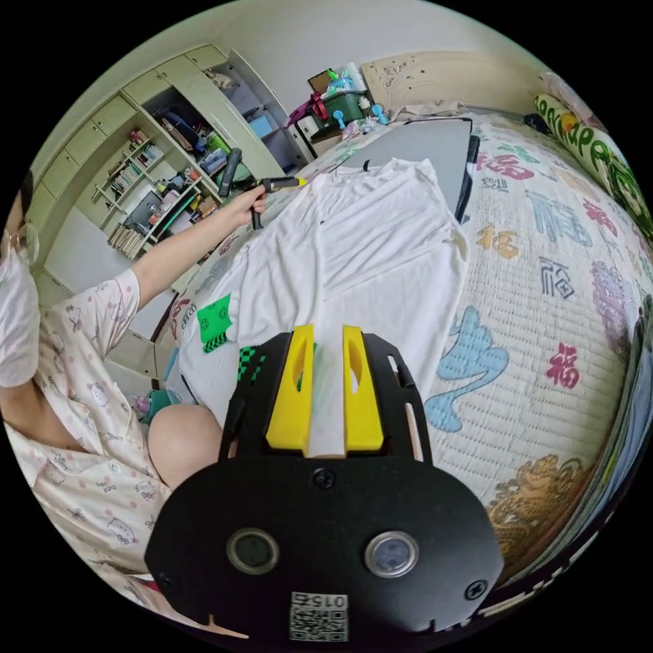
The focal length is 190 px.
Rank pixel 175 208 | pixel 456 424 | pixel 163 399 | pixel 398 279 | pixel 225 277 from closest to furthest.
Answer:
pixel 456 424, pixel 398 279, pixel 225 277, pixel 163 399, pixel 175 208

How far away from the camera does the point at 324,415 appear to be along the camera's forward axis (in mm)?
271

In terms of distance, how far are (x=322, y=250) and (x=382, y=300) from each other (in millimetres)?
226

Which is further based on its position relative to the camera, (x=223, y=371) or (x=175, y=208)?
(x=175, y=208)

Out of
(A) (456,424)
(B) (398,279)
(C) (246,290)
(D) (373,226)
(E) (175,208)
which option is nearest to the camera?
(A) (456,424)

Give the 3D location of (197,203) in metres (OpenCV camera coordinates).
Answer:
(-2.238, -2.239, 2.408)

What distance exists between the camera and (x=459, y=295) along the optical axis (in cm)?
26.8

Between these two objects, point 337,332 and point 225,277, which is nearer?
point 337,332

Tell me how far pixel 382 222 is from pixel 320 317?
0.904ft

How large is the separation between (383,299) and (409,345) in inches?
3.61

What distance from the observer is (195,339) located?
0.588 meters

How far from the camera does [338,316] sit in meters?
0.339

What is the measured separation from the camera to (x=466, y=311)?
25.4 cm

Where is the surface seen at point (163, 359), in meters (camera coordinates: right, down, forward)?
(-2.794, 0.432, 2.556)

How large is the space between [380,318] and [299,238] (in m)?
0.384

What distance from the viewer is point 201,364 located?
49.9 centimetres

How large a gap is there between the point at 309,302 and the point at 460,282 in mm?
285

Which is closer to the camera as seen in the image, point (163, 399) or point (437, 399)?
point (437, 399)

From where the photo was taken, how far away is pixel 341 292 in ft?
1.183

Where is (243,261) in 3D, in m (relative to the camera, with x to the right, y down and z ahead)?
(-0.322, -0.276, 0.663)

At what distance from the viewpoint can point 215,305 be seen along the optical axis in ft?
1.642

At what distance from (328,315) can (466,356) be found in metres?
0.238

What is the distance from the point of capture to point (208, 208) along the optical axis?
2.419 m
